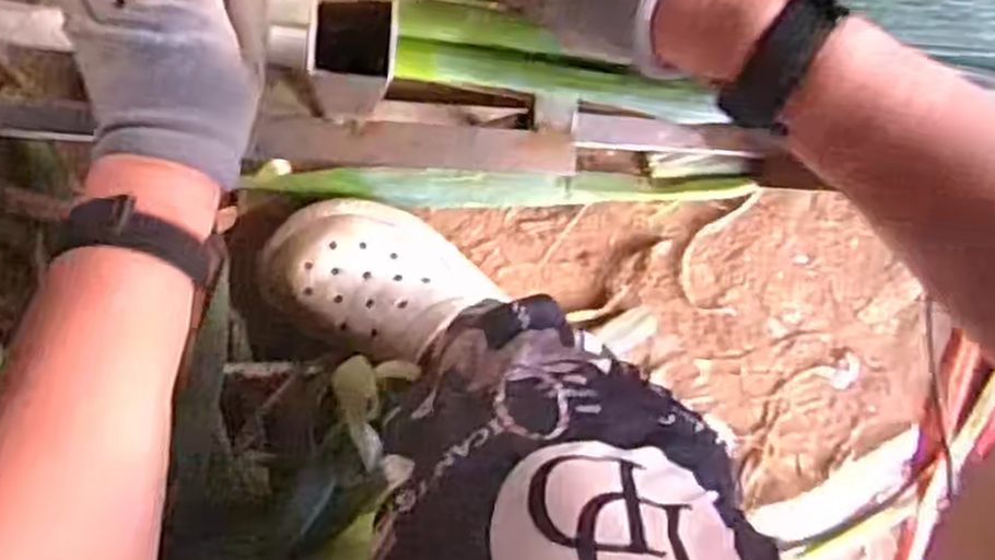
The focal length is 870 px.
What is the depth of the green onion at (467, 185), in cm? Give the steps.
Edge pixels: (242, 188), (750, 188)
Actual size ≈ 41.1 cm
Apparent size = 750 − 242 = 508 px
Distance from the camera = focal length × actual size / apparent size = 870 × 41.1 / 508 = 70.4 cm
